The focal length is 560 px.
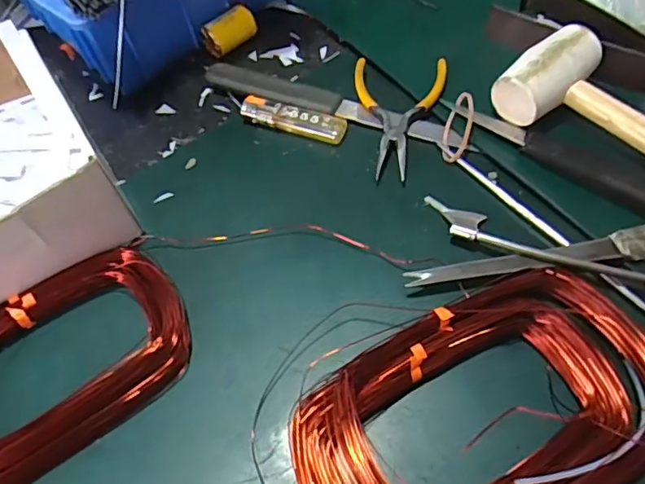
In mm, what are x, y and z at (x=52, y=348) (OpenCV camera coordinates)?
(-179, 70, 370)

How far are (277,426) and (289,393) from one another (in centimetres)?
2.0

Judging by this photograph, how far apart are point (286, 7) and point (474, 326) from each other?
376 mm

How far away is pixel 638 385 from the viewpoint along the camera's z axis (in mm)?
298

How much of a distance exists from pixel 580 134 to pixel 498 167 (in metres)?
0.059

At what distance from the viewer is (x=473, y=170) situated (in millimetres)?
407

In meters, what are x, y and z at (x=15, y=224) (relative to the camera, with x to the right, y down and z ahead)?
(-0.182, -0.010, 0.331)

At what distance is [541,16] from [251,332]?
38.2 cm

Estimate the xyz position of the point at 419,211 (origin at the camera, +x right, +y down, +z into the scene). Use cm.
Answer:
(6.8, -2.2, 39.4)

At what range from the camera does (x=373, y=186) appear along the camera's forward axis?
408 mm

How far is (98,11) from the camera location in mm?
409

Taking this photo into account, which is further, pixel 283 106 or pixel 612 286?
pixel 283 106

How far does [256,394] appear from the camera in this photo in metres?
0.328

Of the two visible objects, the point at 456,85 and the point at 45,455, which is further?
the point at 456,85

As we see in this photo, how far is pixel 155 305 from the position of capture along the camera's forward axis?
13.79 inches

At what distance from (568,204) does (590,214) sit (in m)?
0.015

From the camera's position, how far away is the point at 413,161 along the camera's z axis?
16.36 inches

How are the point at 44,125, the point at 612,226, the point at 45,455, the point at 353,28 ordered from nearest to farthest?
the point at 45,455 < the point at 612,226 < the point at 44,125 < the point at 353,28

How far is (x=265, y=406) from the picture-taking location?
325mm

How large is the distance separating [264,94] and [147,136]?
10.3cm

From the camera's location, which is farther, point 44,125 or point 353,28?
point 353,28

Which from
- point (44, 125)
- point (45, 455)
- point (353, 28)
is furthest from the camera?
point (353, 28)

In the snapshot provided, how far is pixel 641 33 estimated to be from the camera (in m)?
0.430
